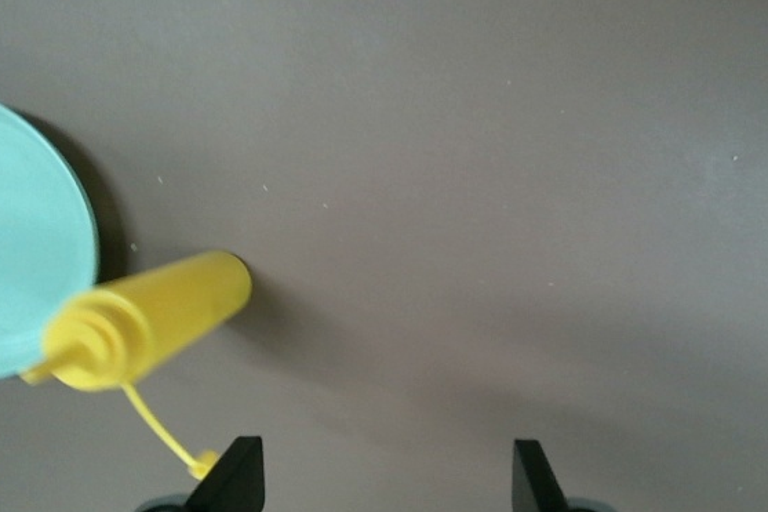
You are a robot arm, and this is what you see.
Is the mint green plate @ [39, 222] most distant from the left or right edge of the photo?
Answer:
Right
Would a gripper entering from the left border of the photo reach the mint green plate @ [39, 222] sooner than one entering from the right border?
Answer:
Yes
